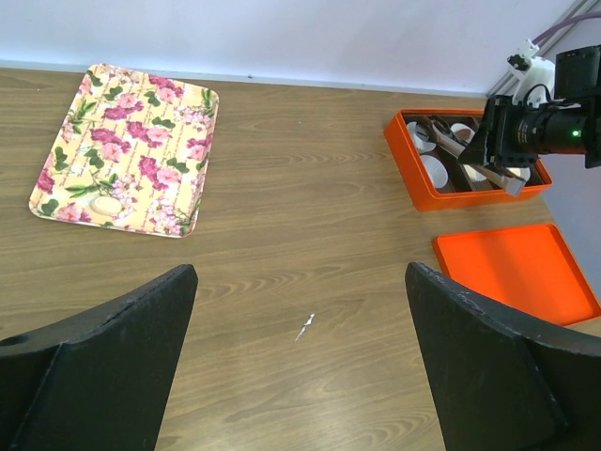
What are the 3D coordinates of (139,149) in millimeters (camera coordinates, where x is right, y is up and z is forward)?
(-253, 121, 562)

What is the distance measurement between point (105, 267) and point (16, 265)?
9.9 cm

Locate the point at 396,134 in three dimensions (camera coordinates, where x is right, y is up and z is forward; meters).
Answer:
(0.180, 0.181, 0.709)

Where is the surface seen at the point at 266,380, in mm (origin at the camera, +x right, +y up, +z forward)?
(-48, -196, 473)

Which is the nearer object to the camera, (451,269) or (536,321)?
(536,321)

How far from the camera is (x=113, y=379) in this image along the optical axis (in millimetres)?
87

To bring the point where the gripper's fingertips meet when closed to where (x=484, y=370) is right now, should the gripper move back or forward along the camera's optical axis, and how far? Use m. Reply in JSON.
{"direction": "back", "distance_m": 0.064}

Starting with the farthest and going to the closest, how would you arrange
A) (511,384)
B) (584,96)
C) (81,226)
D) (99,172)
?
(99,172) > (81,226) > (584,96) > (511,384)

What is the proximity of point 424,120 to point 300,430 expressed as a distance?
23.97 inches

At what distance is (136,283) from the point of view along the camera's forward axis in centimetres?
47.8

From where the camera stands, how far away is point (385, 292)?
0.583 m

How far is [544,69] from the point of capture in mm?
480

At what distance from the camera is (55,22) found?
54.6 centimetres

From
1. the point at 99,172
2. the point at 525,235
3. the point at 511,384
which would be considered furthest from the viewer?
the point at 525,235

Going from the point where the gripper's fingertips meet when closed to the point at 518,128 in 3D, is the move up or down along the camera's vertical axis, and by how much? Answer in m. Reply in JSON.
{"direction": "up", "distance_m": 0.152}

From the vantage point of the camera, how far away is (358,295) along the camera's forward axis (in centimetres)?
56.6

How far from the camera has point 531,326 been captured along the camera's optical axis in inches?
3.19

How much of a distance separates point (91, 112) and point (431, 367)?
2.049 ft

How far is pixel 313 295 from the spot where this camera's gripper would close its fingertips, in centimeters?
40.3

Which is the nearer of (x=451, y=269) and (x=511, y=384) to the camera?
(x=511, y=384)

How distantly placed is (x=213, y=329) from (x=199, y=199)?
0.193m

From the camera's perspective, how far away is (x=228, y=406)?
1.465ft

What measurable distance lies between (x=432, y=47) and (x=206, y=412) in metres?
0.795

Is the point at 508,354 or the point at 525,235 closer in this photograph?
the point at 508,354

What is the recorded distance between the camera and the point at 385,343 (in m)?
0.544

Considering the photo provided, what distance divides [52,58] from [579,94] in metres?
0.759

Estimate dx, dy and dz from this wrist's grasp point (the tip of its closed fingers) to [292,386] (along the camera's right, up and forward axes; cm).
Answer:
(-1.3, -18.9, 32.9)
